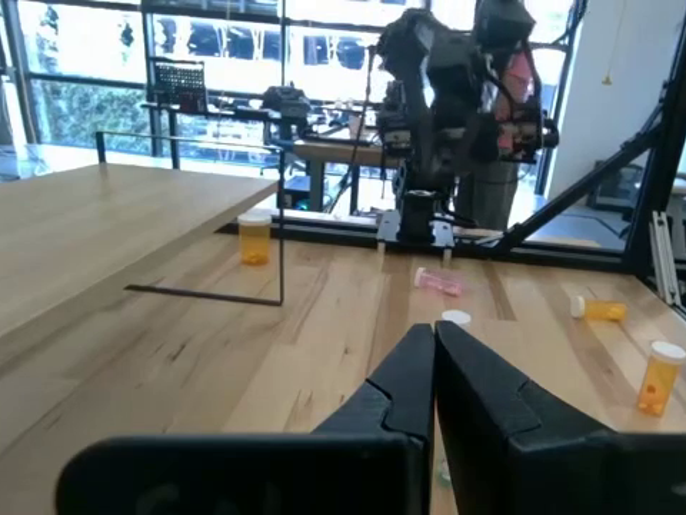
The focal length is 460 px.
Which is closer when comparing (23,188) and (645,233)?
(23,188)

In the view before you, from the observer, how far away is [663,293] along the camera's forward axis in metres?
0.62

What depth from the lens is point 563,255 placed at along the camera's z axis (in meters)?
0.73

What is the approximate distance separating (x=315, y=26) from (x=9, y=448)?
3.78m

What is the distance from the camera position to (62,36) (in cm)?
395.4

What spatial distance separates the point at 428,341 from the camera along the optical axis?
0.09 m

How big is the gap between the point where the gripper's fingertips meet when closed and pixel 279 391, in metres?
0.32

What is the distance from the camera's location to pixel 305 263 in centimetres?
67.8

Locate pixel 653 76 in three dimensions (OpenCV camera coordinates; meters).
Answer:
(2.417, -1.411, 3.366)

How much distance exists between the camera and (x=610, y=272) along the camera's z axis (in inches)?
28.10

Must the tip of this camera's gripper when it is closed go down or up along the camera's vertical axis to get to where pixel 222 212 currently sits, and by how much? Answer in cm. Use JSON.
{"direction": "up", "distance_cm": 5.5}

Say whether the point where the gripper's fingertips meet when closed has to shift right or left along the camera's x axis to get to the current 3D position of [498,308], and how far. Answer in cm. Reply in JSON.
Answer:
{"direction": "right", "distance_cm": 17.6}

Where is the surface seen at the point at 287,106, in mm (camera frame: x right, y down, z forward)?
(-433, -1213, 3798)

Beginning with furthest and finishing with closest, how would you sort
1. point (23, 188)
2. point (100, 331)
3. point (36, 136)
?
point (36, 136), point (100, 331), point (23, 188)

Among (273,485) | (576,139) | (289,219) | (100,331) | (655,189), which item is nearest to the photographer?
(273,485)

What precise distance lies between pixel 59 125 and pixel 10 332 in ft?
15.69

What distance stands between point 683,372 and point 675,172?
1.131ft

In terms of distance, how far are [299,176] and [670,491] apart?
110.29 inches

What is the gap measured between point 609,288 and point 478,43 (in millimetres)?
408

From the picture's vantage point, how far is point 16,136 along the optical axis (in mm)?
4094

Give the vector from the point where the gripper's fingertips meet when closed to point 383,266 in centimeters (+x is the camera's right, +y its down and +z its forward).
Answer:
(4.1, -0.6, 58.1)

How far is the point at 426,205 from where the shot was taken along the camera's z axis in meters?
0.74

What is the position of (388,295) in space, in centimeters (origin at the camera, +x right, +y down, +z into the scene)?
(5.9, 4.8, 59.0)

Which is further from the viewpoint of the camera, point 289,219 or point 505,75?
point 289,219

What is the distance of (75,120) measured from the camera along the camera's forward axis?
4196mm

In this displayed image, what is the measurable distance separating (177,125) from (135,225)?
163.38 inches

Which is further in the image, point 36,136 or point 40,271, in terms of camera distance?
point 36,136
